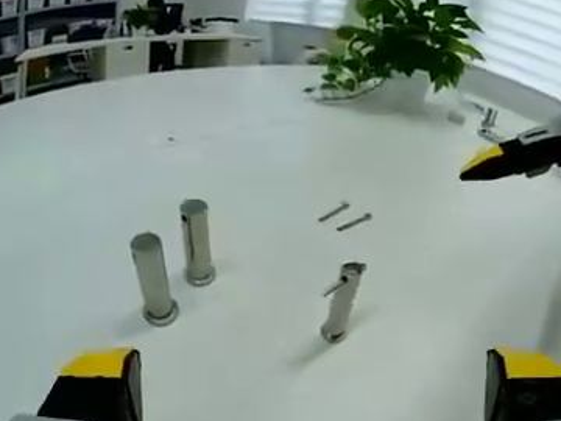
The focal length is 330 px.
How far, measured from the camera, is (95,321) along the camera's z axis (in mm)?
201

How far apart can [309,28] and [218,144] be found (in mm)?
1482

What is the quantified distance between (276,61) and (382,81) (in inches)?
37.25

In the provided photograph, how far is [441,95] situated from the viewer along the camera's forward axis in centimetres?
125.0

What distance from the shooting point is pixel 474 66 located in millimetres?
1956

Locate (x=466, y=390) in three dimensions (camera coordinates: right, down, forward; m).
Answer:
(0.126, 0.126, 0.177)

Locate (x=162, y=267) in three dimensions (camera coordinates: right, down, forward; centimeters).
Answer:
(-7.5, 3.6, 19.7)

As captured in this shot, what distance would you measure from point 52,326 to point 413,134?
70.6 cm

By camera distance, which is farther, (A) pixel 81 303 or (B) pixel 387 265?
(B) pixel 387 265

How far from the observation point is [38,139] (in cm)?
45.6

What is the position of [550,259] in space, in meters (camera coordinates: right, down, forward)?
(0.345, 0.064, 0.315)

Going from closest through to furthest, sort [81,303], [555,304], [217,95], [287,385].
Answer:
[287,385] → [81,303] → [555,304] → [217,95]

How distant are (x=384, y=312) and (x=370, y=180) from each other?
0.24 meters

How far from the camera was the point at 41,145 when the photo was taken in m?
0.43

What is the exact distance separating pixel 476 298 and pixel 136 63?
2920 mm

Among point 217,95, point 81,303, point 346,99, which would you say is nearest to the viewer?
point 81,303

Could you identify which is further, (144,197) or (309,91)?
(309,91)

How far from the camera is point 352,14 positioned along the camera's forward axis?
2.63 m

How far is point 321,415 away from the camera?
0.17 m

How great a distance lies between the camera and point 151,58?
10.419 ft

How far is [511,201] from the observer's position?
444mm

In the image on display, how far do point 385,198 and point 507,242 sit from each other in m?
0.17

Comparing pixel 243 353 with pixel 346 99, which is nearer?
pixel 243 353
